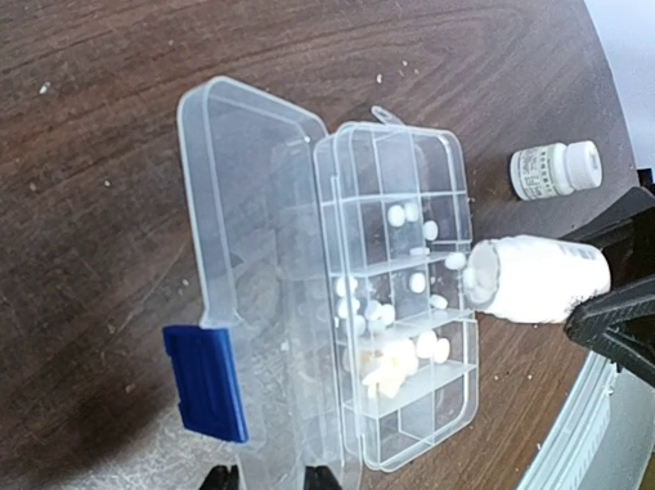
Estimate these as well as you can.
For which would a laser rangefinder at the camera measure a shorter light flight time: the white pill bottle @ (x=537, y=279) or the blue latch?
the blue latch

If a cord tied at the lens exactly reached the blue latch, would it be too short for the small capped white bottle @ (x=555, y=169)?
yes

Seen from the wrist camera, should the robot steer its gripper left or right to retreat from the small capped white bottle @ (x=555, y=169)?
left

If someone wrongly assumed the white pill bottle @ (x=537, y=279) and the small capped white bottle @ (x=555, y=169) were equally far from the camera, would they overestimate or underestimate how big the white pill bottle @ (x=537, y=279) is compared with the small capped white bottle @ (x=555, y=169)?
overestimate

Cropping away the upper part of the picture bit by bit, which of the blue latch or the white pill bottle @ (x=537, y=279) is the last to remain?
the blue latch

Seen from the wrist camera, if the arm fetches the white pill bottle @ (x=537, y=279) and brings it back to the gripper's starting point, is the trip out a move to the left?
no

